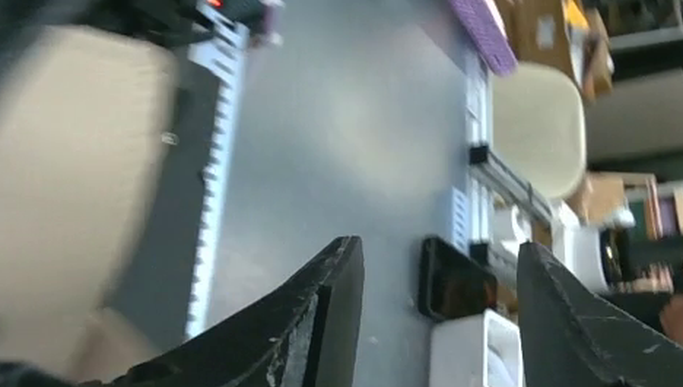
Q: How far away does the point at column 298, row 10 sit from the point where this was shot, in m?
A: I'd estimate 0.511 m.
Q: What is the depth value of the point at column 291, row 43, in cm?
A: Its depth is about 49.8 cm.
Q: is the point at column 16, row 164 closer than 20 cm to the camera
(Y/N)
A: Y
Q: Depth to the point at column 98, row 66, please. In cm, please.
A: I'd estimate 11.0 cm.
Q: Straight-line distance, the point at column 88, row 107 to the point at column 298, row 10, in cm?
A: Around 42.3 cm.
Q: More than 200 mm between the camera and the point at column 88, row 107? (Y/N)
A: N
